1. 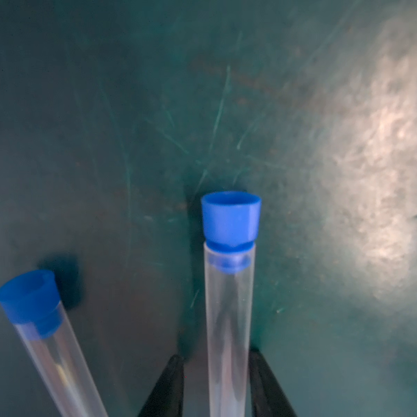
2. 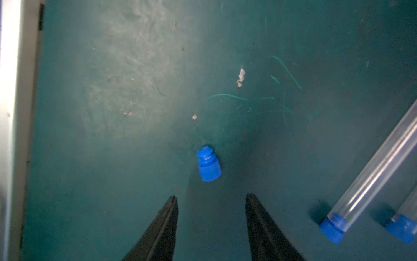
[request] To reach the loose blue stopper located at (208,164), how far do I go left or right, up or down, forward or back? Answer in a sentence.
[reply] Shift 0.1 centimetres to the left, 1.3 centimetres up and 2.1 centimetres forward.
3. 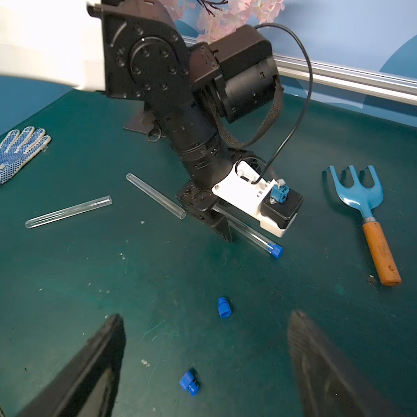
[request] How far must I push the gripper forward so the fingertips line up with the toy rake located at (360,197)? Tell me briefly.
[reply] About 27.3 centimetres.
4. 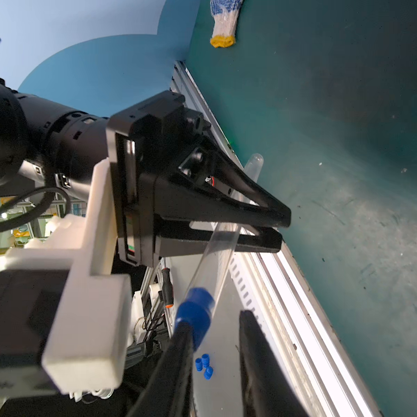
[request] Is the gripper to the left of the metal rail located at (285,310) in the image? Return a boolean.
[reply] true
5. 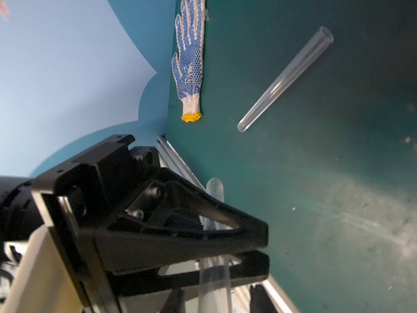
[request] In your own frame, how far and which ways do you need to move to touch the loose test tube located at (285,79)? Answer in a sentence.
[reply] You'd move 7.6 centimetres to the right, 5.8 centimetres up and 20.3 centimetres forward.
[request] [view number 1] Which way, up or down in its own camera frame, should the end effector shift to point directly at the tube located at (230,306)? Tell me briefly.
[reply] Needs to go up.
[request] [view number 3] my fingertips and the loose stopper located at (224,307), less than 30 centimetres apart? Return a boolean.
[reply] true
